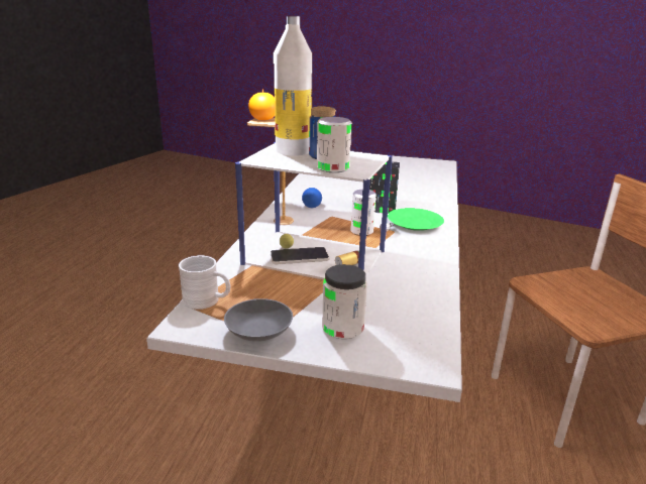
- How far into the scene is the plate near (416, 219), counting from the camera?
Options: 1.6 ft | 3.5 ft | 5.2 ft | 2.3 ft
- 5.2 ft
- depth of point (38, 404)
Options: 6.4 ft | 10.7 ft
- 6.4 ft
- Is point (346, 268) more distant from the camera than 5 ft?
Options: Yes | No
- No
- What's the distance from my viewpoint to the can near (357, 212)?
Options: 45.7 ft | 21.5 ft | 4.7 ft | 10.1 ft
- 4.7 ft
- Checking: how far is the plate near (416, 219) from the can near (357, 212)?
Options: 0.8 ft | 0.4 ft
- 0.8 ft
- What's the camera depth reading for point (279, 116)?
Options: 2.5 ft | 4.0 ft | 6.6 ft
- 4.0 ft
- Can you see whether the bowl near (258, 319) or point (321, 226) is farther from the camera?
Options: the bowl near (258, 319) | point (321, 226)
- point (321, 226)
